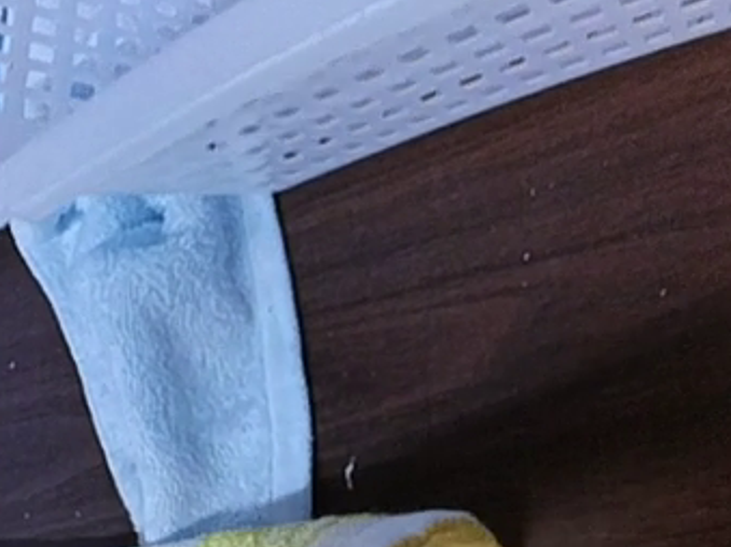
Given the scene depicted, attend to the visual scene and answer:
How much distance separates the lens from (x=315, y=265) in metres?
0.22

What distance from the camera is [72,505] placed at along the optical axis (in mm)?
264

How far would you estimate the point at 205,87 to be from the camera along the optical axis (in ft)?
0.33

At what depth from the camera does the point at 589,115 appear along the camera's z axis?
178 mm

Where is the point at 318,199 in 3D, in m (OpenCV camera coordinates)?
(-0.014, -0.023, 0.223)

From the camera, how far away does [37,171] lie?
0.414 feet

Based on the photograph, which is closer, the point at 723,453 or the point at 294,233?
the point at 723,453

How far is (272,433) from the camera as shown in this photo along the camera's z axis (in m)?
0.20

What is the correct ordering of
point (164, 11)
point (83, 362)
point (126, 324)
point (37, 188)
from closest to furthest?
point (37, 188)
point (126, 324)
point (164, 11)
point (83, 362)

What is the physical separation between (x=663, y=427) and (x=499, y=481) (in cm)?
4.2

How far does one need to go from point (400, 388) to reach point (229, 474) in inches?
2.30

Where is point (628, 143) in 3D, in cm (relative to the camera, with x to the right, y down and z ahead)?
(6.4, -3.3, 17.1)

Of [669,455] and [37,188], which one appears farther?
[669,455]

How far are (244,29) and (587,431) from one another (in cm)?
11.7

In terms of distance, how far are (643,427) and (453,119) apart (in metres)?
0.09

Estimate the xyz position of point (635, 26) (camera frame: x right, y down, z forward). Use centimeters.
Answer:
(6.0, -5.5, 14.9)

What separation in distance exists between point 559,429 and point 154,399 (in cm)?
11.8

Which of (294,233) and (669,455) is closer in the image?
(669,455)

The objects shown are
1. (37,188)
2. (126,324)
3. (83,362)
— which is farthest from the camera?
(83,362)

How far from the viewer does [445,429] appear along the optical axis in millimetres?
183

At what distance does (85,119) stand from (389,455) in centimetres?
11.7

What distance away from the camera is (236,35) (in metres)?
0.10

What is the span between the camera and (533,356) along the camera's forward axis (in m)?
0.17
